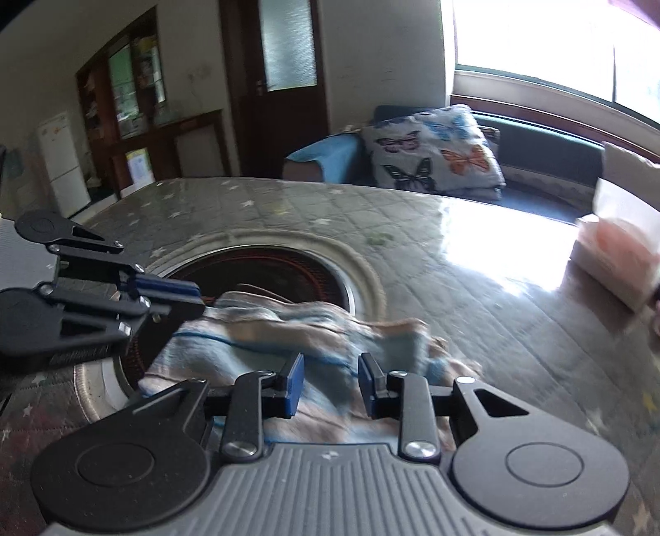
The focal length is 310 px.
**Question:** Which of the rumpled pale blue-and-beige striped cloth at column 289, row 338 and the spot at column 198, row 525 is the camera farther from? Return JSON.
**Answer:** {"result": "rumpled pale blue-and-beige striped cloth at column 289, row 338"}

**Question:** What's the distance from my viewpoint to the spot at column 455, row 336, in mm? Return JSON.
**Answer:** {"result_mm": 225}

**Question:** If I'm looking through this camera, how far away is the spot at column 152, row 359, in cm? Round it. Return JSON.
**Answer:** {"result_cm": 23}

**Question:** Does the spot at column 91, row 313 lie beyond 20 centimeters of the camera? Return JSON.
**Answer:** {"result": false}

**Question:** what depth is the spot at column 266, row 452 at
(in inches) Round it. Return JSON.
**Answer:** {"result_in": 2}

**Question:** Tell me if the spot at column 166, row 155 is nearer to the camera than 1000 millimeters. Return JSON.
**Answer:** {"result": false}

